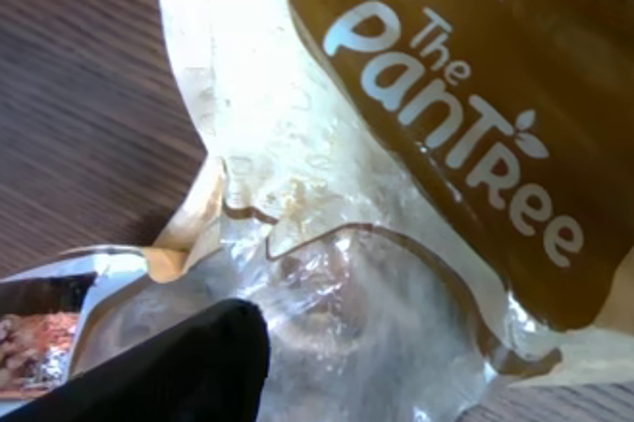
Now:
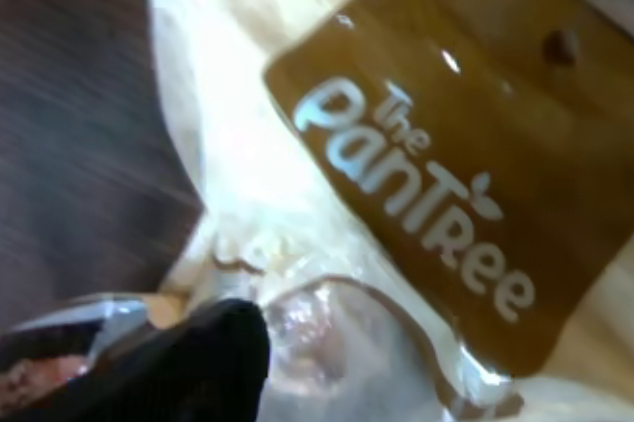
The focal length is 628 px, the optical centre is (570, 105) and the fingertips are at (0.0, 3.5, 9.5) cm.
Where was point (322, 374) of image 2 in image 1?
[341, 328]
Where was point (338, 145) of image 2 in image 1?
[372, 72]
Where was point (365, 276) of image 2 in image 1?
[393, 222]
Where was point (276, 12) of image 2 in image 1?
out of view
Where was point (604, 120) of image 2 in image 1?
out of view
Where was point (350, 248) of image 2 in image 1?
[378, 191]
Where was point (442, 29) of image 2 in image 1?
out of view
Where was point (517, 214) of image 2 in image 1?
[564, 154]
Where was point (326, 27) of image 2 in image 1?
out of view
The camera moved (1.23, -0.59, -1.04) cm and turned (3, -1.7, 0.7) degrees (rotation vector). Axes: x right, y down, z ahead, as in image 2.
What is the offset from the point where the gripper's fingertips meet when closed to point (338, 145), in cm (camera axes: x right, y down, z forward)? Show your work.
In image 1: (372, 72)
Lens distortion: small
With the camera's turn undone = (372, 72) rotated by (-3, 1.7, -0.7) degrees = (392, 107)
Shift in x = 392 − 338 = 54 px
Pixels from centre = 392 − 570 = -178 px
Depth = (focal length × move right − pixels from centre × move ahead) ÷ shift = (628 × 1.23 − (-178) × (-1.04)) ÷ 54 = (772.44 − 185.12) ÷ 54 = 587.32 ÷ 54 = 10.9 cm
Right of the camera = (x − centre x) × depth ÷ focal length = (338 − 570) × 10.9 ÷ 628 = -4.0 cm
Down from the camera = (y − centre y) × depth ÷ focal length = (145 − 105) × 10.9 ÷ 628 = 0.7 cm
From the fingertips = (right, down, depth) − fingertips = (-4.0, 0.7, 10.9) − (0.0, 3.5, 9.5) = (-4.0, -2.8, 1.4) cm
Between the fingers? no
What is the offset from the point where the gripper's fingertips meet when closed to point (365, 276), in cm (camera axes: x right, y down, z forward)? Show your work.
In image 1: (393, 222)
Lens distortion: small
With the camera's turn undone = (393, 222) rotated by (-3, 1.7, -0.7) degrees = (413, 257)
Shift in x = 413 − 365 = 48 px
Pixels from centre = 413 − 570 = -157 px
Depth = (focal length × move right − pixels from centre × move ahead) ÷ shift = (628 × 1.23 − (-157) × (-1.04)) ÷ 48 = (772.44 − 163.28) ÷ 48 = 609.16 ÷ 48 = 12.7 cm
Right of the camera = (x − centre x) × depth ÷ focal length = (365 − 570) × 12.7 ÷ 628 = -4.1 cm
Down from the camera = (y − centre y) × depth ÷ focal length = (276 − 105) × 12.7 ÷ 628 = 3.5 cm
From the fingertips = (right, down, depth) − fingertips = (-4.1, 3.5, 12.7) − (0.0, 3.5, 9.5) = (-4.1, 0.0, 3.2) cm
Between the fingers? no
